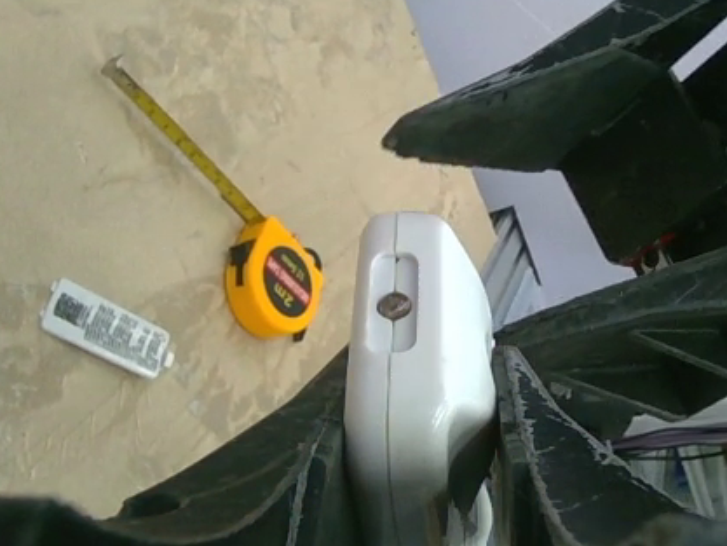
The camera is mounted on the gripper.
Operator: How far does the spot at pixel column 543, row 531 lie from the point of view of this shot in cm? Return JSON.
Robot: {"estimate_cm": 6.6}
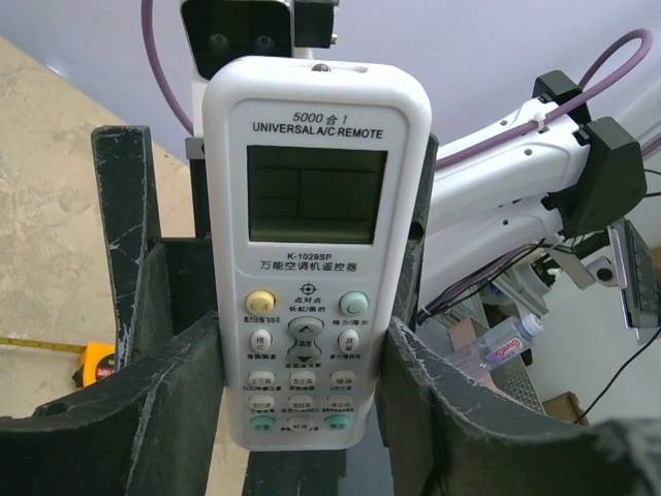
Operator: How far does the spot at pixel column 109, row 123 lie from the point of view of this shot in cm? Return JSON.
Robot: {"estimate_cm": 59.6}
